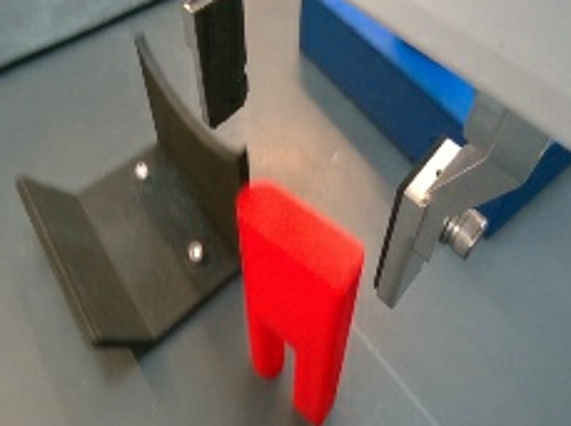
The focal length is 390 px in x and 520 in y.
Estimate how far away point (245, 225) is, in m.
0.152
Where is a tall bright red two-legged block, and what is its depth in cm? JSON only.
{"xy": [300, 272], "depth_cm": 14.5}
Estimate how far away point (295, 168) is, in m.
0.310
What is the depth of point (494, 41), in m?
0.062
